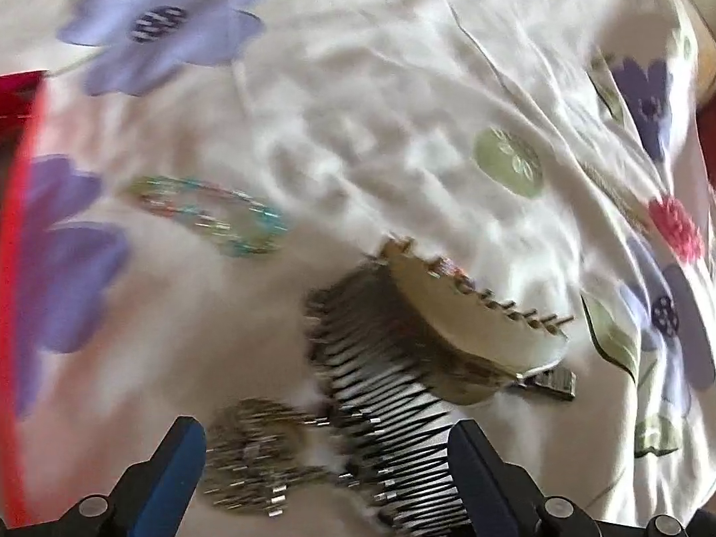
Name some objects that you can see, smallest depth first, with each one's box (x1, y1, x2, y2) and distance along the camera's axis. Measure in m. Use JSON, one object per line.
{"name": "silver metal jewelry", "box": [201, 398, 353, 518], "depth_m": 0.160}
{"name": "colorful beaded bracelet", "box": [127, 175, 287, 257], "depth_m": 0.198}

